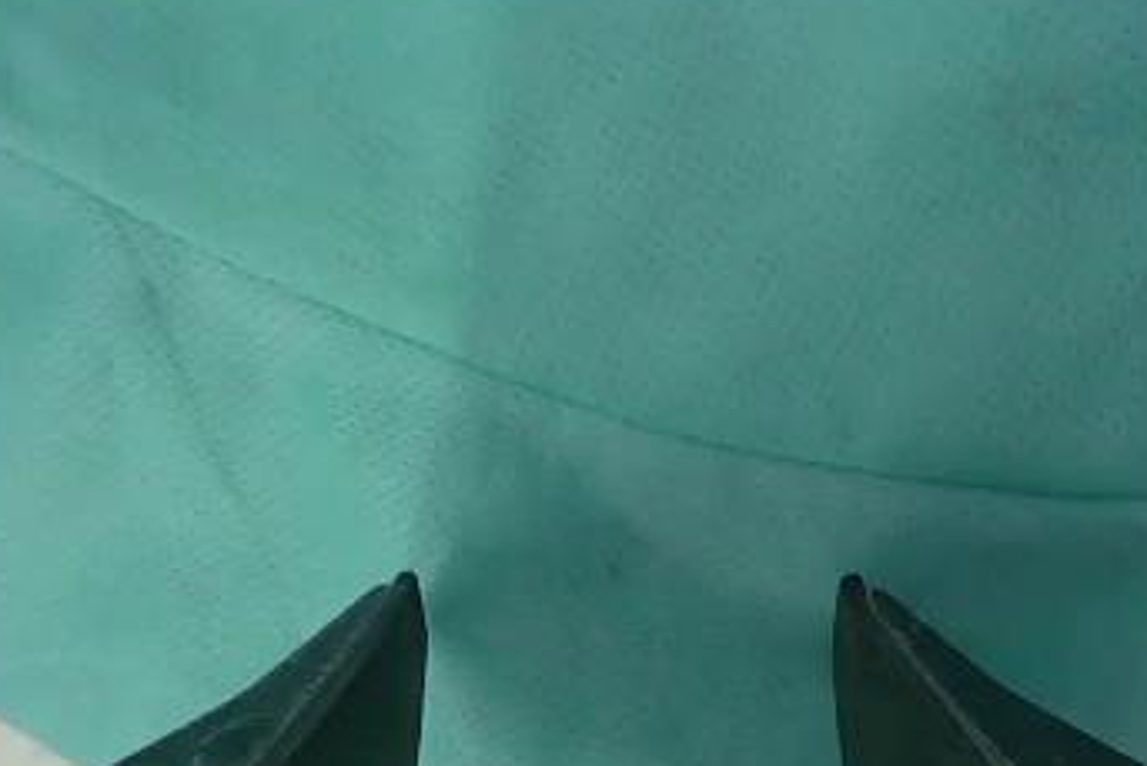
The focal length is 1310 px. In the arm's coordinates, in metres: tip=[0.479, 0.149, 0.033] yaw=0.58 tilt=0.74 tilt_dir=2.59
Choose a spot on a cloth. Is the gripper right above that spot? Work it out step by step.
Cloth: at (637, 135)
Going straight down, the gripper lands at: (663, 587)
Error right in the picture: about -0.002 m
Error up in the picture: about 0.054 m
Picture right, in the arm's axes = (cos(yaw), sin(yaw)) = (cos(0.58), sin(0.58)) = (0.836, 0.548)
Picture up, in the arm's axes = (-sin(yaw), cos(yaw)) = (-0.548, 0.836)
Move = error right * picture right + error up * picture up = -0.002 * (0.836, 0.548) + 0.054 * (-0.548, 0.836) = (-0.031, 0.044) m
New position = tip + move = (0.479, 0.149) + (-0.031, 0.044) = (0.448, 0.193) m
Distance to move = sqrt((-0.031)^2 + 0.044^2) = 0.054 m
Lined up (within 0.02 m)? 0.054 >= 0.02, so no
